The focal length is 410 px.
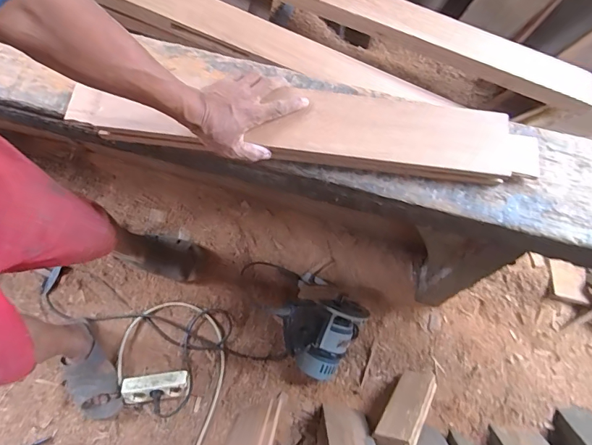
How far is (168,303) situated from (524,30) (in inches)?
43.95

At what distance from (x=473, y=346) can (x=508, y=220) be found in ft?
1.96

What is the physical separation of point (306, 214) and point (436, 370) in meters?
0.54

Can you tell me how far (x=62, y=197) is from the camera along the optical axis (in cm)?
64.1

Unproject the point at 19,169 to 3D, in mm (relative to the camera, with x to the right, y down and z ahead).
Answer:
(-388, -74, 579)

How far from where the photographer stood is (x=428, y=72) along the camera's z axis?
1.06 m

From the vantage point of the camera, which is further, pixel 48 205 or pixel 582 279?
pixel 582 279

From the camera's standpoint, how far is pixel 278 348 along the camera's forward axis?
1.10 meters

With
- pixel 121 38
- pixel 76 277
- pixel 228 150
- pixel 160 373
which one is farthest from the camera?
pixel 76 277

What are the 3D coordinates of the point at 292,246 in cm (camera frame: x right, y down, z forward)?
(-1.1, 6.9, 117.3)

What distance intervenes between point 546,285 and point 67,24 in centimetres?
113.4

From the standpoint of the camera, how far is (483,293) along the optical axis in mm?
1091

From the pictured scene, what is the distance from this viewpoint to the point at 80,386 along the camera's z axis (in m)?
1.04

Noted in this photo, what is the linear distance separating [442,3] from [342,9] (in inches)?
14.30

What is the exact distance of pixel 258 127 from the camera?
0.59 m

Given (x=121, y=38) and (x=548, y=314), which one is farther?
(x=548, y=314)

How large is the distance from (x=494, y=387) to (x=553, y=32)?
854 millimetres

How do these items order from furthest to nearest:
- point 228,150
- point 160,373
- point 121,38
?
point 160,373
point 228,150
point 121,38

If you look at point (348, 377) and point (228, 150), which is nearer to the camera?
point (228, 150)

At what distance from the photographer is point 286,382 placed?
107.0 centimetres

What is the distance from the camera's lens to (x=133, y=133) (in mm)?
603

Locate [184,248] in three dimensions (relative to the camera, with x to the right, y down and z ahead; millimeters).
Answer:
(-317, 73, 1175)

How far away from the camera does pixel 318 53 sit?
91.6 cm
